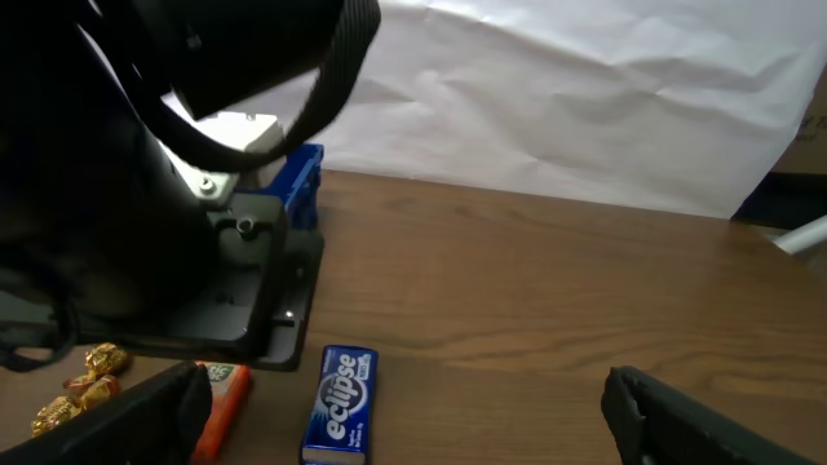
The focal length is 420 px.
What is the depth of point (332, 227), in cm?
47.9
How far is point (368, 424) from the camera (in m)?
0.251
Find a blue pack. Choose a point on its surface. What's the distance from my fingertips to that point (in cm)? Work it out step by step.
Where the fingertips would meet: pixel (412, 366), depth ≈ 9.9 cm
Blue pack: pixel (337, 434), depth ≈ 24.2 cm
Forward = object depth - fingertip depth = 24.2 - 9.9 = 14.3 cm
Right of the fingertips ≈ -4.2 cm
Down from the fingertips ≈ 8.3 cm
Total distance = √(forward² + right² + down²) = √(14.3² + (-4.2)² + 8.3²) = 17.1 cm
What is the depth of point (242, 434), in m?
0.258
